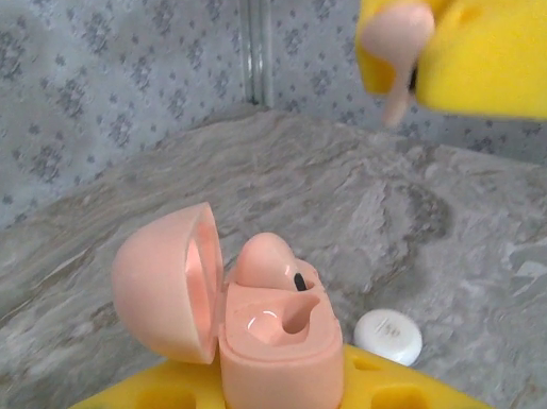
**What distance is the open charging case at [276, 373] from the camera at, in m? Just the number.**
0.058

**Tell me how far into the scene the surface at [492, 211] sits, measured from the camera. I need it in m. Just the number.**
0.464

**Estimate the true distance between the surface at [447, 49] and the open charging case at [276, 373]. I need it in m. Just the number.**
0.075

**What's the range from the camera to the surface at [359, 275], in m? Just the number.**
0.385

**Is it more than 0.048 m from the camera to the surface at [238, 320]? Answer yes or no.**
yes

